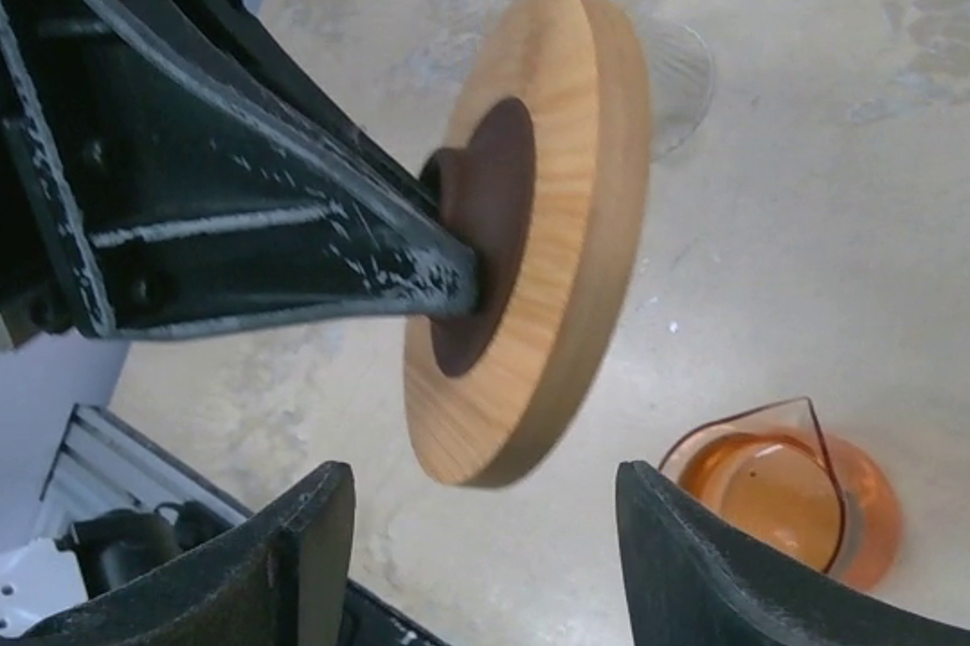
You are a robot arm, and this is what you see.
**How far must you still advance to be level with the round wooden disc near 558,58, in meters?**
0.069 m ahead.

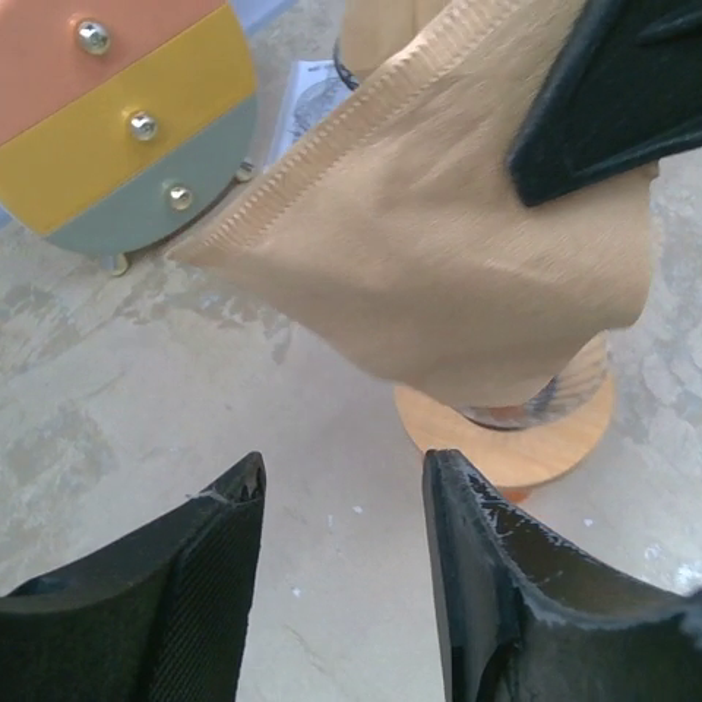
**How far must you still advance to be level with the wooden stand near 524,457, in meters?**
0.100 m ahead.

